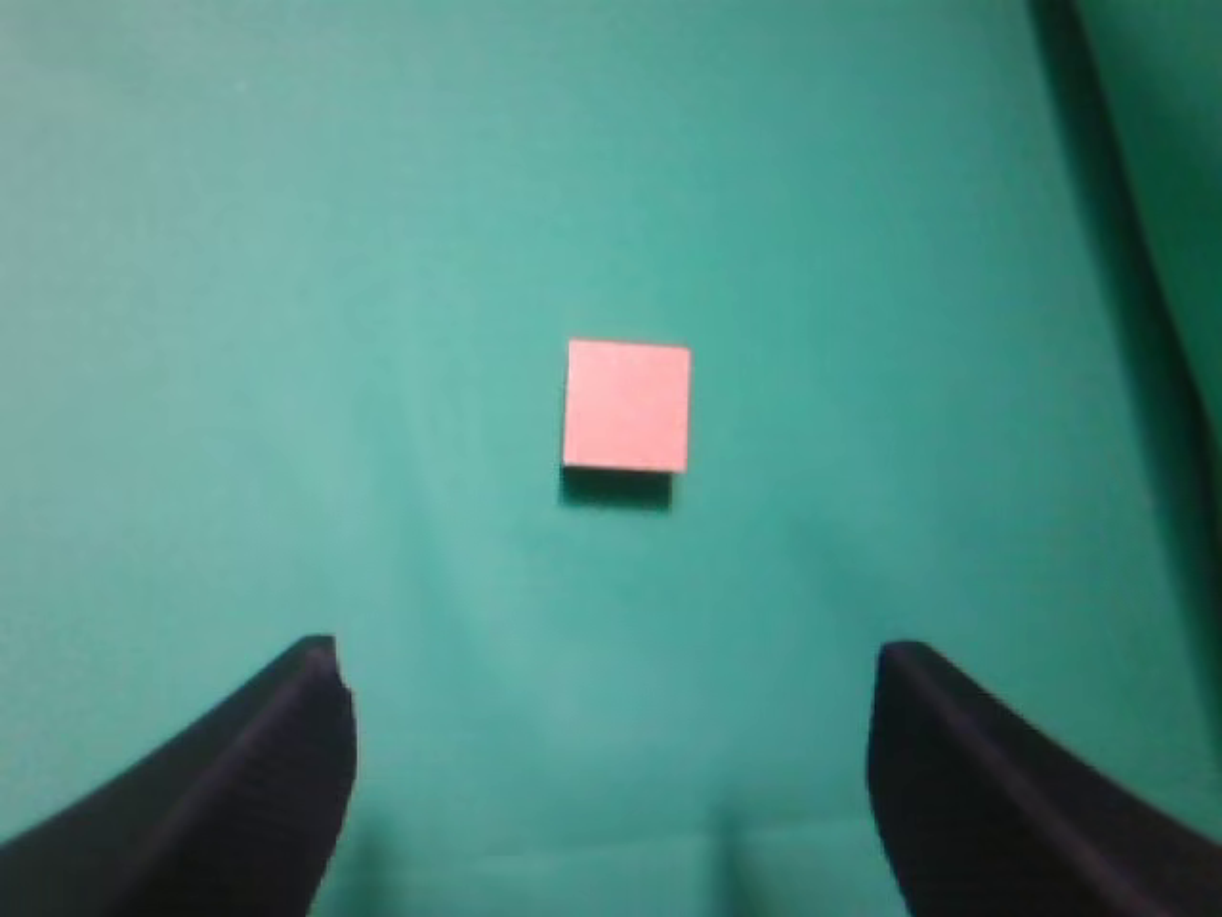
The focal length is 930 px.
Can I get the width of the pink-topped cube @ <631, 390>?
31 mm.
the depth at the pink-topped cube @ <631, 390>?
239 mm.
